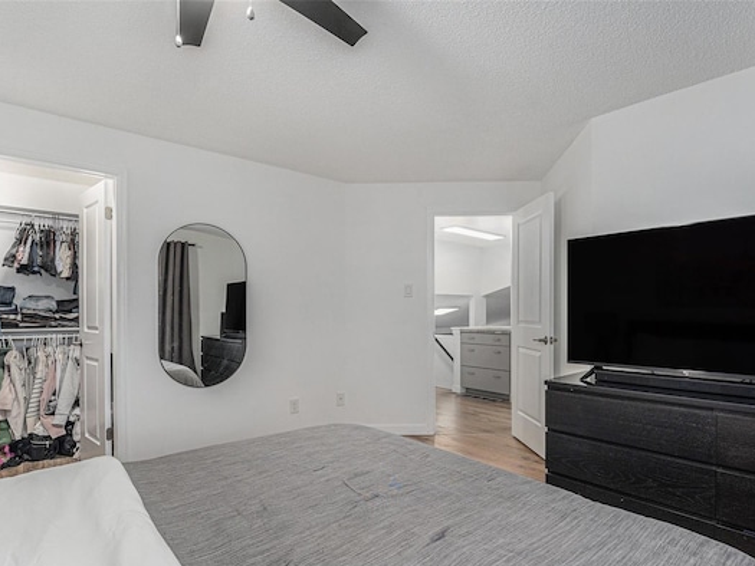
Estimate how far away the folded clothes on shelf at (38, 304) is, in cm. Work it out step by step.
Edges: (20, 302), (56, 304)
Physical size ≈ 28.1 cm
Apparent size = √((56 - 20)² + (304 - 302)²) = 36 px
Focal length ≈ 450 px
Depth = focal length · physical size / apparent size = 450 · 28.1 / 36 = 351.2 cm
